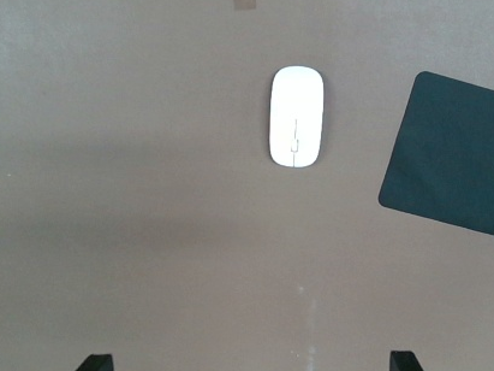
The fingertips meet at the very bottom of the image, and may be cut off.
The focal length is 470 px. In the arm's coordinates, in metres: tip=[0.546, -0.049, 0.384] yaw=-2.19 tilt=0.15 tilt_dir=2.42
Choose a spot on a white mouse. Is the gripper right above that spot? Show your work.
White mouse: at (297, 86)
Going straight down, the gripper lands at: (279, 159)
Offset right in the image ≈ 0.021 m
Offset up in the image ≈ 0.081 m
Image right, in the arm's axes = (cos(yaw), sin(yaw)) = (cos(-2.19), sin(-2.19)) = (-0.580, -0.814)
Image up, in the arm's axes = (-sin(yaw), cos(yaw)) = (0.814, -0.580)
Move = offset right × image right + offset up × image up = 0.021 × (-0.580, -0.814) + 0.081 × (0.814, -0.580) = (0.054, -0.064) m
Goal = tip + move = (0.546, -0.049) + (0.054, -0.064) = (0.600, -0.113) m
Length of the move = √(0.054² + (-0.064)²) = 0.084 m
Lined up (within 0.02 m)? 0.084 ≥ 0.02, so no
